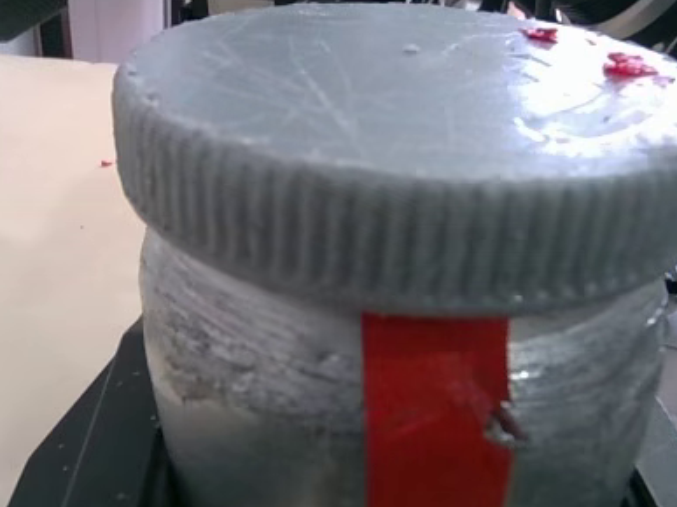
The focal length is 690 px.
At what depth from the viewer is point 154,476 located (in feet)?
0.199

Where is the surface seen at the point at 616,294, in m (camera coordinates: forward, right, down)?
(0.057, 0.022, 0.003)

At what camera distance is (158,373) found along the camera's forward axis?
60 millimetres

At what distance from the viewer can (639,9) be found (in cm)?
27.6

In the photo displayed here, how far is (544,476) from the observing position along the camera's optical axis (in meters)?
0.057

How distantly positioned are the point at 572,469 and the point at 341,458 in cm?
1.9

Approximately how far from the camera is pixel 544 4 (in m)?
0.262

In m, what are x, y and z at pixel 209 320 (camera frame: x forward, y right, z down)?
(0.056, -0.011, 0.005)

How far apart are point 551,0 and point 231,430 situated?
0.827 feet

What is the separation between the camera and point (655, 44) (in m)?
0.286

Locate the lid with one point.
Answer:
[418, 163]

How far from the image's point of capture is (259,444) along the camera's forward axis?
5.6 centimetres

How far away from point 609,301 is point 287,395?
0.027m

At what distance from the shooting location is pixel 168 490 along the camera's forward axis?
0.063 m

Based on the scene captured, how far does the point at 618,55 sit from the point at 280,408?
1.88 inches

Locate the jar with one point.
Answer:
[429,460]
